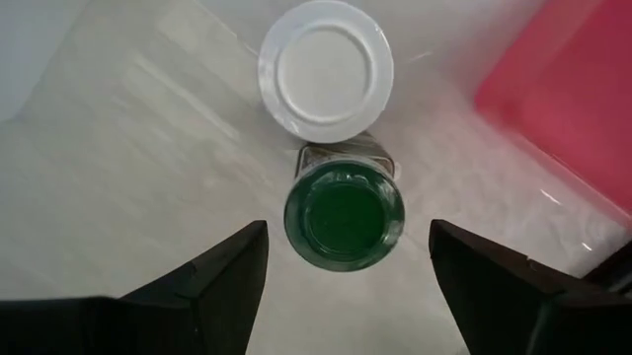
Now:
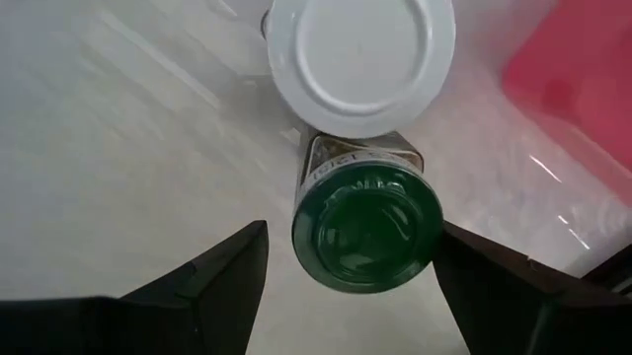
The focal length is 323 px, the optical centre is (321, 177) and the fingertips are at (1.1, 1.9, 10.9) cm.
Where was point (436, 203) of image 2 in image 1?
[398, 194]
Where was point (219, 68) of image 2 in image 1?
[232, 98]
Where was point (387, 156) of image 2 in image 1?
[357, 157]
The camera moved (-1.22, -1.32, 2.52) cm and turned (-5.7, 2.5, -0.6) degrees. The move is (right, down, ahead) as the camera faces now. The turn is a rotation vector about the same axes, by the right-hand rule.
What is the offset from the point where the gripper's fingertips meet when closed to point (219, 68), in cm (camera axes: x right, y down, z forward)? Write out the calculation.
Match in image 1: (232, 98)
Lens distortion: small
With the camera's turn undone = (232, 98) rotated by (5.7, -2.5, 0.6) degrees = (215, 61)
Parallax in y = 61 - 68 = -7 px, too small to triangulate
Depth ≈ 17.9 cm
Right of the camera = (x - centre x) × depth / focal length = (219 - 321) × 17.9 / 323 = -5.7 cm
Down from the camera = (y - centre y) × depth / focal length = (68 - 177) × 17.9 / 323 = -6.0 cm
From the fingertips = (right, down, depth) - fingertips = (-5.7, -6.0, 17.9) - (1.1, 1.9, 10.9) = (-6.8, -7.9, 7.0) cm
Between the fingers? no
